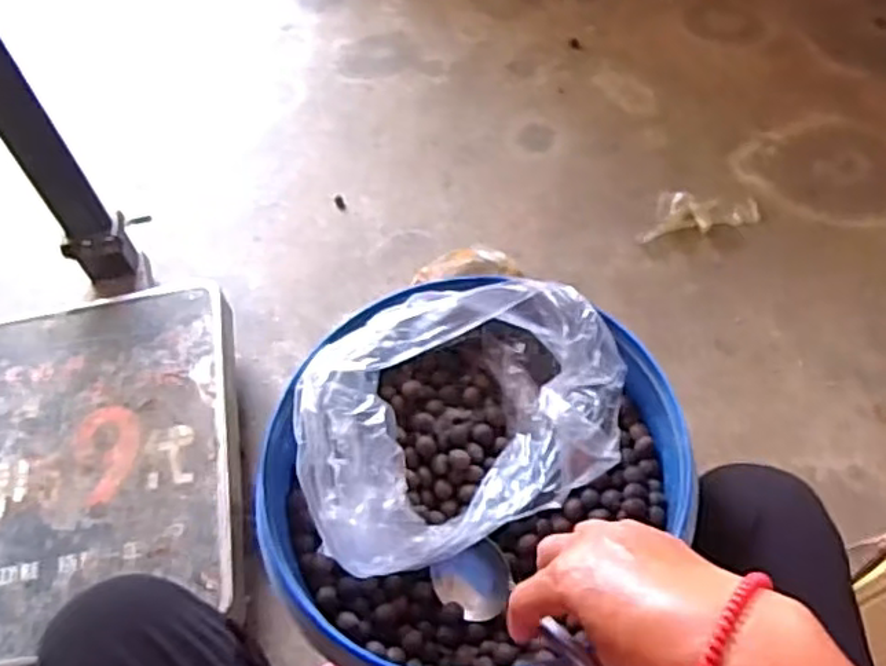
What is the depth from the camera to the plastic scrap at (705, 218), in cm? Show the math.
Opposite edges: (637, 237), (761, 217)
Real span across the line of sight ≈ 17.1 cm
Apparent span = sqrt((761 - 637)^2 + (237 - 217)^2) = 126 px
Focal length ≈ 800 px
Depth = focal length * real span / apparent span = 800 * 17.1 / 126 = 108.6 cm
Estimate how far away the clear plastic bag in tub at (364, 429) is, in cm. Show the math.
Opposite edges: (292, 427), (618, 427)
Real span across the line of sight ≈ 19.9 cm
Apparent span = 618 - 292 = 326 px
Depth = focal length * real span / apparent span = 800 * 19.9 / 326 = 48.8 cm
